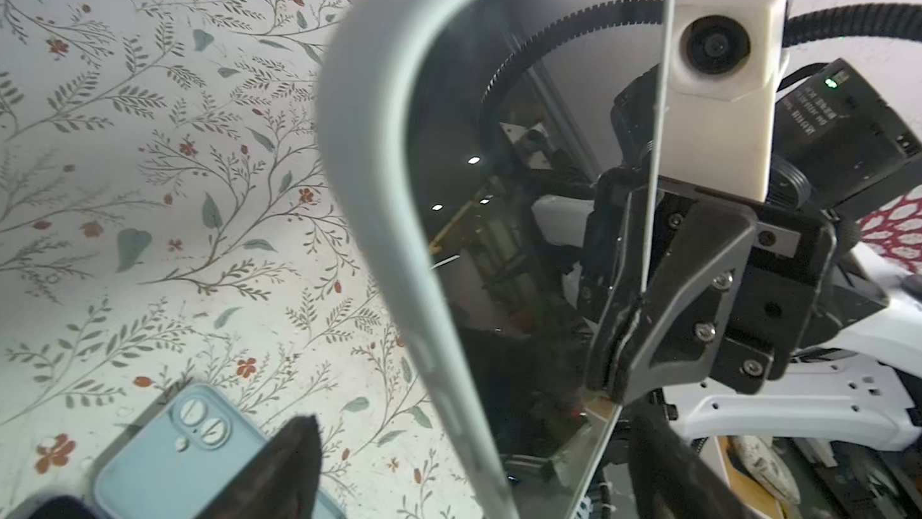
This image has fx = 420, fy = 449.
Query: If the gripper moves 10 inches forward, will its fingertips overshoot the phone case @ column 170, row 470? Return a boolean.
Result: True
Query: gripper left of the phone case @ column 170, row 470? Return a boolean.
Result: False
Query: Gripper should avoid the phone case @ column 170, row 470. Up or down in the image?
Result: Up
